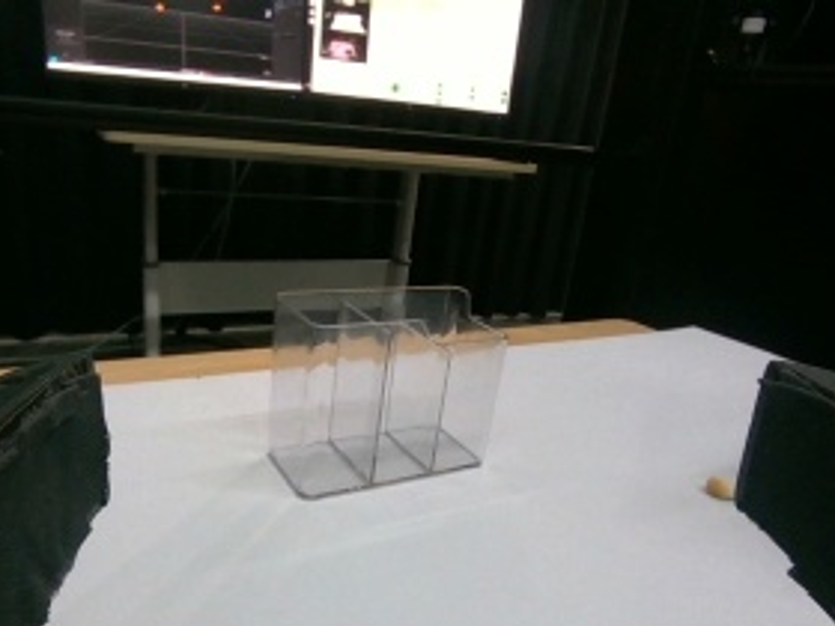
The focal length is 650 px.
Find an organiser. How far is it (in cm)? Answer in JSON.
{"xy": [386, 391], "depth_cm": 35.4}
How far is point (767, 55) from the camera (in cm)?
136.8
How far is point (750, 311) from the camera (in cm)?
141.5
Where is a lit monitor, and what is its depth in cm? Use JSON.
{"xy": [278, 46], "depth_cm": 162.4}
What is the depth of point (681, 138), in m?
1.500
